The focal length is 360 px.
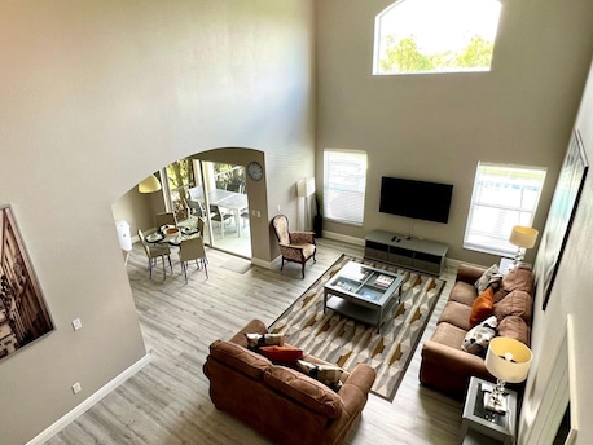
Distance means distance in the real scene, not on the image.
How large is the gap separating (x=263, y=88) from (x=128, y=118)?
2877mm

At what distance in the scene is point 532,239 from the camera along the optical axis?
5.78 m

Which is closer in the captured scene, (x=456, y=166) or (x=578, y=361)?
(x=578, y=361)

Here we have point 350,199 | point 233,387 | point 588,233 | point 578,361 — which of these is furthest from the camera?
point 350,199

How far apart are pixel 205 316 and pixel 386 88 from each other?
5.60 metres

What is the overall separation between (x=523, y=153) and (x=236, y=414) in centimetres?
627

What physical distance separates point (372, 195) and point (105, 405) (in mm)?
6335

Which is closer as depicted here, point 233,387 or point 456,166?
point 233,387

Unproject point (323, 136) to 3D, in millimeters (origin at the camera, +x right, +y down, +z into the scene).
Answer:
(575, -1973, 8375)

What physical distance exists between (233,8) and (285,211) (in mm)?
3933

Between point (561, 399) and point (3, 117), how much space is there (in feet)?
16.9

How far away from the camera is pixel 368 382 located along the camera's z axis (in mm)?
4165

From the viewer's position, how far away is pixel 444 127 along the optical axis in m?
7.06

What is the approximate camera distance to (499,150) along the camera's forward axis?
6.75 meters

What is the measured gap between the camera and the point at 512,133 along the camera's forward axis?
656cm

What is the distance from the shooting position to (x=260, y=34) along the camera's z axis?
6.16 meters

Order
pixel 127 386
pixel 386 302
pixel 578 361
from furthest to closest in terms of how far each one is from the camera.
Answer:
pixel 386 302
pixel 127 386
pixel 578 361

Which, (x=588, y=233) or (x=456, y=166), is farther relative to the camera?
(x=456, y=166)

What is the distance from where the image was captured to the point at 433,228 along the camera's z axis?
25.5ft

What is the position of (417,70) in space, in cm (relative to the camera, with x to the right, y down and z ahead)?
(226, -288, 706)

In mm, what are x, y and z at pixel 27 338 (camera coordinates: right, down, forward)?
(-2919, 1257, 3679)

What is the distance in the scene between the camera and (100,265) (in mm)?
4298

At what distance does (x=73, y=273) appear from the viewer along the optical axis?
4007 mm
